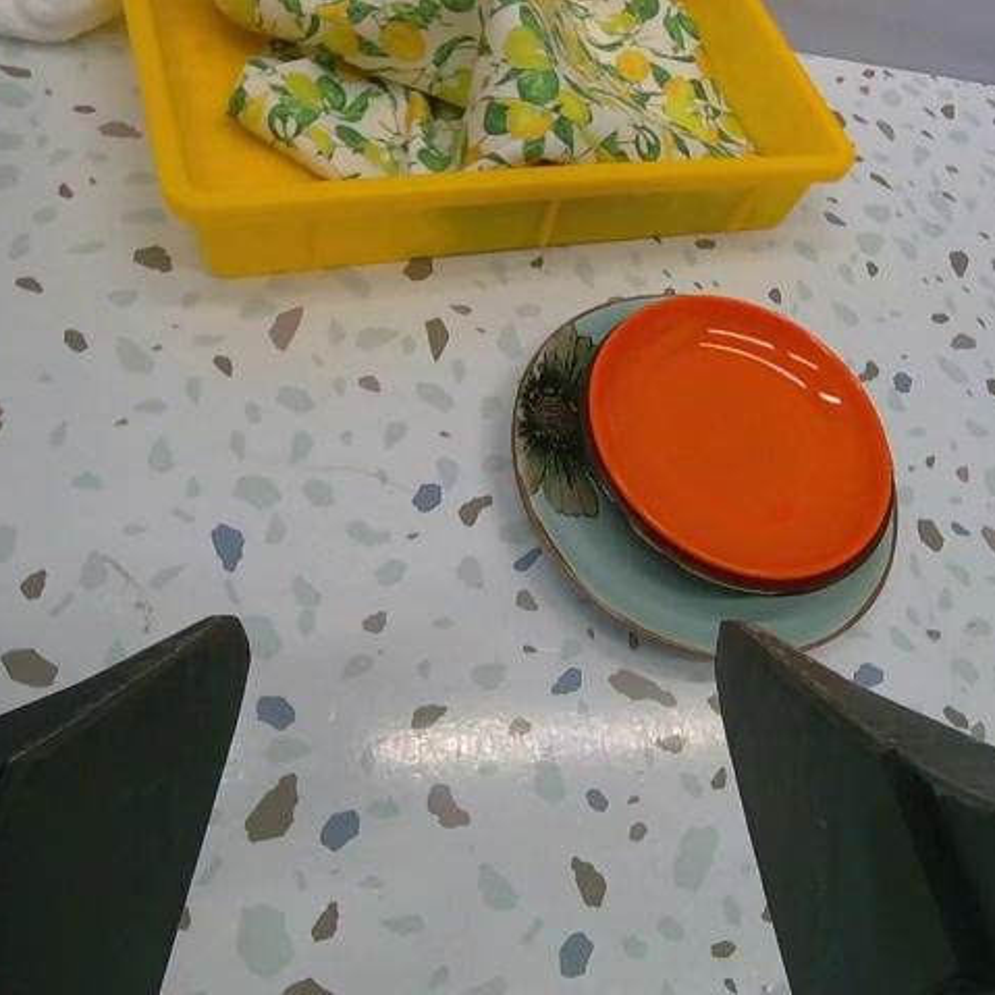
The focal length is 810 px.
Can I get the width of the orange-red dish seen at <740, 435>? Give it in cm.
15.1

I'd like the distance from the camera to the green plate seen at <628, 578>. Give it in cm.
35.6

